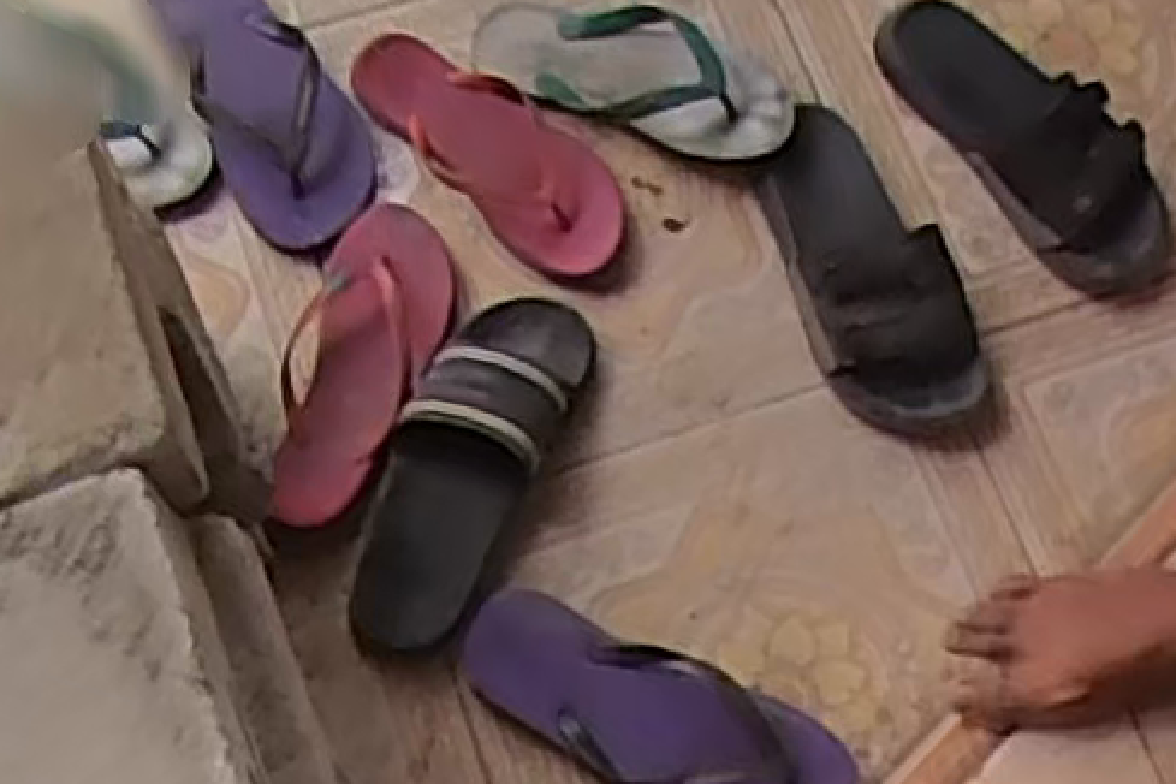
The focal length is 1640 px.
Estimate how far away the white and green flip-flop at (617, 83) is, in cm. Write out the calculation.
Edges: (487, 14), (794, 127)
True size ≈ 24.8 cm
Size in the image = √((794 - 487)² + (127 - 14)²) = 327 px
Depth = focal length × true size / size in the image = 1640 × 24.8 / 327 = 124.4 cm
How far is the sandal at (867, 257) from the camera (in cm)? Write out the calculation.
Edges: (810, 105), (928, 437)
True size ≈ 25.4 cm
Size in the image = √((928 - 810)² + (437 - 105)²) = 352 px
Depth = focal length × true size / size in the image = 1640 × 25.4 / 352 = 118.3 cm
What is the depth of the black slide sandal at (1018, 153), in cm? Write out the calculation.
Edges: (921, 0), (1161, 278)
True size ≈ 27.5 cm
Size in the image = √((1161 - 921)² + (278 - 0)²) = 367 px
Depth = focal length × true size / size in the image = 1640 × 27.5 / 367 = 122.9 cm
